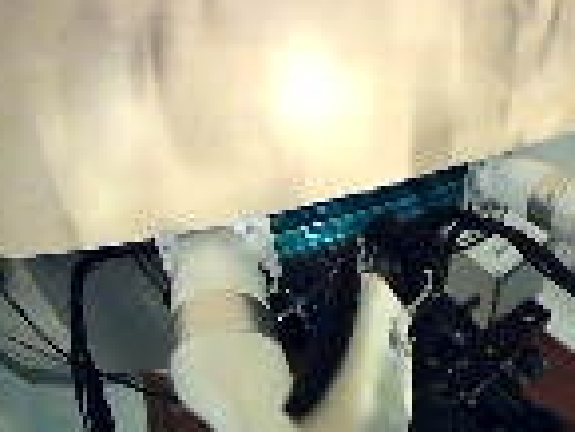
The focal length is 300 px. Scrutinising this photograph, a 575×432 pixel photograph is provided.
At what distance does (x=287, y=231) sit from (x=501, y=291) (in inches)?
40.62

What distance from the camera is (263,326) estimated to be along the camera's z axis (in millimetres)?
270

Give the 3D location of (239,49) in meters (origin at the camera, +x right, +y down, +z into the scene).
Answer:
(-0.050, -0.136, 0.244)

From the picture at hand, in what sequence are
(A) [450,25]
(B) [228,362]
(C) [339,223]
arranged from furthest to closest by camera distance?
(C) [339,223] > (A) [450,25] > (B) [228,362]

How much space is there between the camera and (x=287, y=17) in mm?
233

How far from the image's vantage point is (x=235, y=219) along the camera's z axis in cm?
33.7

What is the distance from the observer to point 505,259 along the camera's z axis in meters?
1.009

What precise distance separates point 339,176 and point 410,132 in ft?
0.326

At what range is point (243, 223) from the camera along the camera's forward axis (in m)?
0.376

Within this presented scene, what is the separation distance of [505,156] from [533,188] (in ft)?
0.273

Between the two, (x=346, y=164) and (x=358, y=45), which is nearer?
(x=358, y=45)

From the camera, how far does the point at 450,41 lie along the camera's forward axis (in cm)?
26.5

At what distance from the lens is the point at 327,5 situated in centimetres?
23.0

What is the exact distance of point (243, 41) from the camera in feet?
0.788

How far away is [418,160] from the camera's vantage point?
34.7 cm

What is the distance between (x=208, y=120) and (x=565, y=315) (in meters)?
1.751

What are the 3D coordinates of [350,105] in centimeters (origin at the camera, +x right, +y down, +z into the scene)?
(6.0, -11.1, 29.0)

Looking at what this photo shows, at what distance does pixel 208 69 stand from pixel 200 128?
0.053 metres

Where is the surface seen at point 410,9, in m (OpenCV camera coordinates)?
(0.112, -0.208, 0.239)

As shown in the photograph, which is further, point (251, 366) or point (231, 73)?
point (231, 73)

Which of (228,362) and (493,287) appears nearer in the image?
(228,362)

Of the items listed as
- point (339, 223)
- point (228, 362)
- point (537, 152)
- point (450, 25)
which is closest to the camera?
point (228, 362)

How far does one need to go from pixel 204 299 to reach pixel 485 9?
436mm
